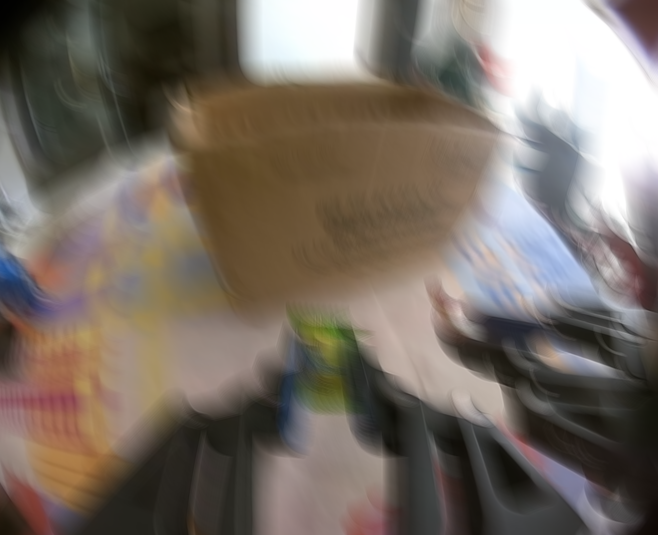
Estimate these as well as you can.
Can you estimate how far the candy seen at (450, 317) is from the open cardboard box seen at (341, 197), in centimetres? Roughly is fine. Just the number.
9
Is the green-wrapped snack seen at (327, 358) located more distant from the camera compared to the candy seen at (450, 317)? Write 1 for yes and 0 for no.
0
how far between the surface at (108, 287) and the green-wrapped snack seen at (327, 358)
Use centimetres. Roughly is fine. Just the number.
26
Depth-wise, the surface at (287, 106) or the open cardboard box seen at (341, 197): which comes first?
open cardboard box seen at (341, 197)
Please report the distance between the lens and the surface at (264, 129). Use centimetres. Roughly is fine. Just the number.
8
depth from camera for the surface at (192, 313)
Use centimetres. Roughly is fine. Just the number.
20
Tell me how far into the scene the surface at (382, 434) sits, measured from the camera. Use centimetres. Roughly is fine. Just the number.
7
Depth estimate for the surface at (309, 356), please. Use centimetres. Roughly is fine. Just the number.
12
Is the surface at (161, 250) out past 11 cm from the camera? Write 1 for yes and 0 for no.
1
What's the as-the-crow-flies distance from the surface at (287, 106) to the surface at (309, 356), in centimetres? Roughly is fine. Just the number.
22
